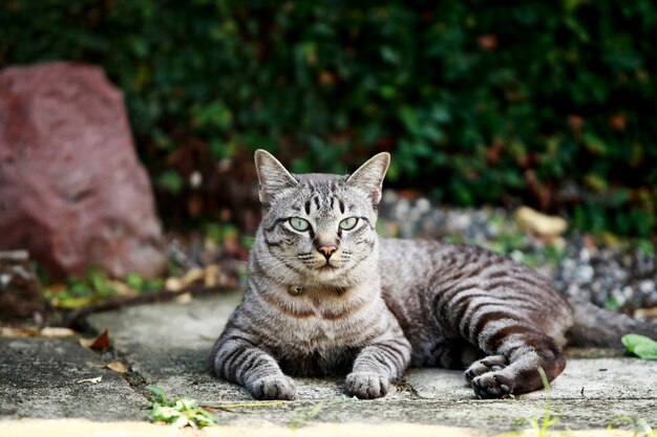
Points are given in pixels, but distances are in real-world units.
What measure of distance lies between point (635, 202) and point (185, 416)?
5.49m

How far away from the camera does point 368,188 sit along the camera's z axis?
14.5 feet

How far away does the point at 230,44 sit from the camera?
7.67 metres

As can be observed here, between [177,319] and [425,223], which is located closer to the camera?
[177,319]

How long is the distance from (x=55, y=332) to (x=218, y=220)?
254cm

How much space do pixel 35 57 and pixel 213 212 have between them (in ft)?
6.59

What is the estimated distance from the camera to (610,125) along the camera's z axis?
7699mm

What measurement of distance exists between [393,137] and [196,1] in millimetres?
2047

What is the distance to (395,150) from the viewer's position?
7.84 m

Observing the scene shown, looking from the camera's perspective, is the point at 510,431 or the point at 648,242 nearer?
the point at 510,431

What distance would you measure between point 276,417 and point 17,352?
5.89 feet

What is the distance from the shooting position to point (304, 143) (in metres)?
7.81

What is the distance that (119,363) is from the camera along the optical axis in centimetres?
444

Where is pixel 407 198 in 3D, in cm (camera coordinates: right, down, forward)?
(70, -18, 789)

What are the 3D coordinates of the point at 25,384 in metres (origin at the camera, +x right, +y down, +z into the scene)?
(-1.31, 0.72, 3.87)

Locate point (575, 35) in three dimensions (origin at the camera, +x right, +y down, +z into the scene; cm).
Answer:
(208, -155, 756)

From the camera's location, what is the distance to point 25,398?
359 centimetres

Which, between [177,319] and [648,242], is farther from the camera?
[648,242]

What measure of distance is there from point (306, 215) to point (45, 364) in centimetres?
147

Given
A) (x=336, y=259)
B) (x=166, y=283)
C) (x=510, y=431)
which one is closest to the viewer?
(x=510, y=431)

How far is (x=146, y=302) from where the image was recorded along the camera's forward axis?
6.03 metres

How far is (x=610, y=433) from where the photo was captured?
3.10 m

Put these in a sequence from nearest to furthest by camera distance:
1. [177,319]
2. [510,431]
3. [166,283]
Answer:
[510,431] → [177,319] → [166,283]
